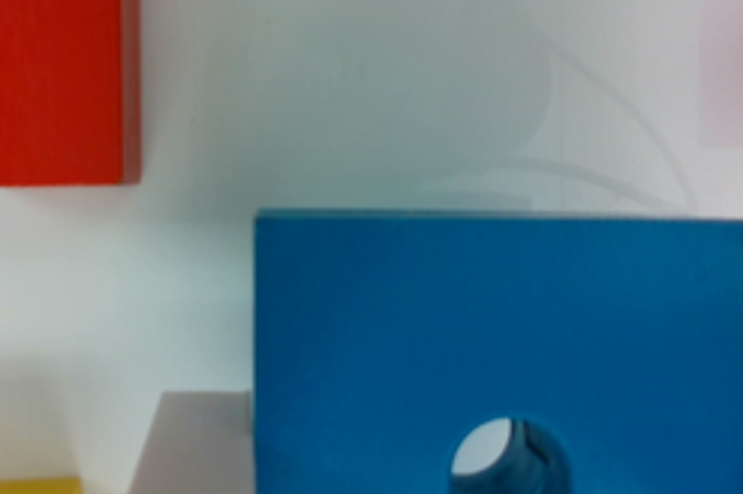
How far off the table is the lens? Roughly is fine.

18 centimetres

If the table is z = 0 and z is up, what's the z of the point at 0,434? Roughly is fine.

0 centimetres

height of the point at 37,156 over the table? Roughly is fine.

3 centimetres

